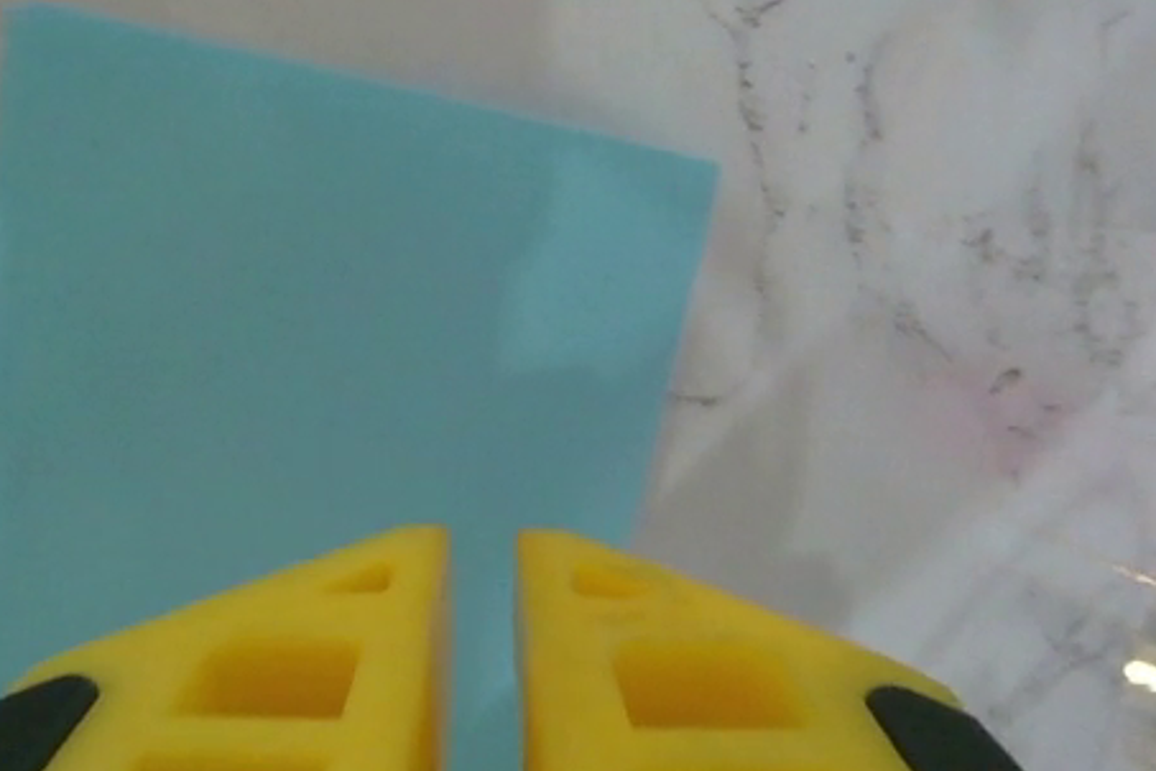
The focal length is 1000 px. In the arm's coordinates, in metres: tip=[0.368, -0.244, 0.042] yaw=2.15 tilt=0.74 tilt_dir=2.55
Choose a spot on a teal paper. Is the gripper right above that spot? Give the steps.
Teal paper: at (299, 310)
Spot straight below the gripper: (307, 461)
Offset right in the image ≈ 0.000 m
Offset up in the image ≈ 0.019 m
Image right, in the arm's axes = (cos(yaw), sin(yaw)) = (cos(2.15), sin(2.15)) = (-0.547, 0.837)
Image up, in the arm's axes = (-sin(yaw), cos(yaw)) = (-0.837, -0.547)
Move = offset right × image right + offset up × image up = 0.000 × (-0.547, 0.837) + 0.019 × (-0.837, -0.547) = (-0.016, -0.010) m
Target = tip + move = (0.368, -0.244) + (-0.016, -0.010) = (0.352, -0.254) m
Length of the move = √((-0.016)² + (-0.010)²) = 0.019 m
Lined up (within 0.02 m)? 0.019 < 0.02, so yes
